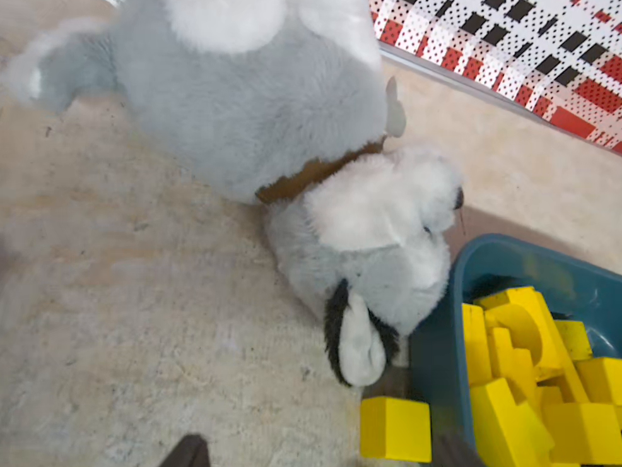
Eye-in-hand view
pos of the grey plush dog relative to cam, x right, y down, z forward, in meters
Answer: (-0.039, -0.074, 0.207)
